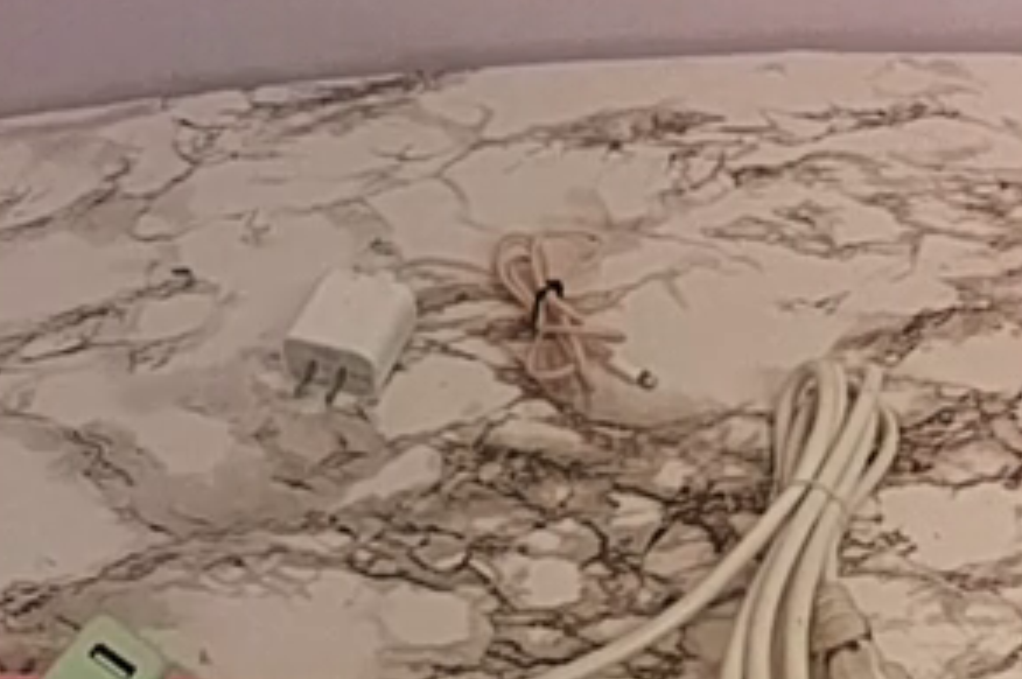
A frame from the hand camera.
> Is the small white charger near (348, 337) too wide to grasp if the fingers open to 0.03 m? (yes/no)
Yes.
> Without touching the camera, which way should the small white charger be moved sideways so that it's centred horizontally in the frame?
right
